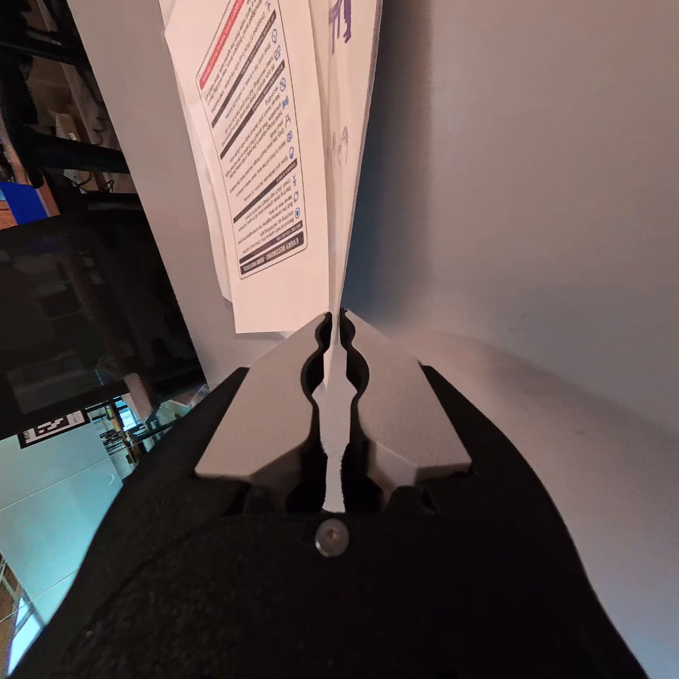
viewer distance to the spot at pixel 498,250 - 134 millimeters
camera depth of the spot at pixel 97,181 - 2979 millimeters
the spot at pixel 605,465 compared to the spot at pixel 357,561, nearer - The spot at pixel 357,561
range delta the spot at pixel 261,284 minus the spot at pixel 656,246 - 151 millimeters
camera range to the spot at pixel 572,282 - 120 millimeters
